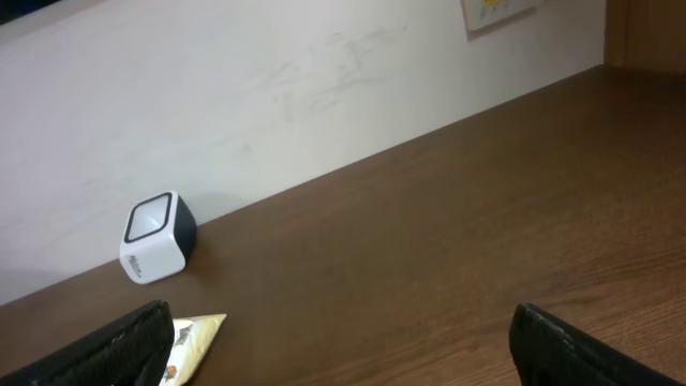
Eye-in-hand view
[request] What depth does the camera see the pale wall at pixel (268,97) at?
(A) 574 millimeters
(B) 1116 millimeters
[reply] A
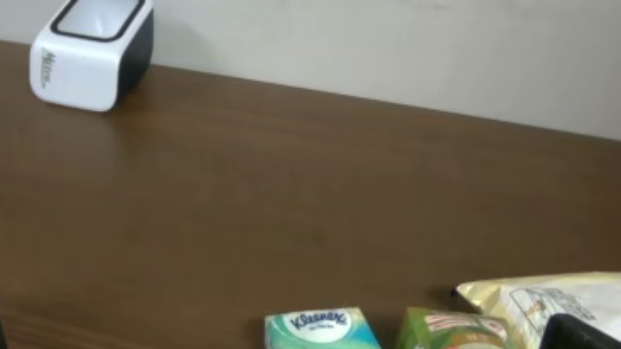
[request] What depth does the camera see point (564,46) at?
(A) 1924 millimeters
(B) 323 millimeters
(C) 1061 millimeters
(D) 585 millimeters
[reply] D
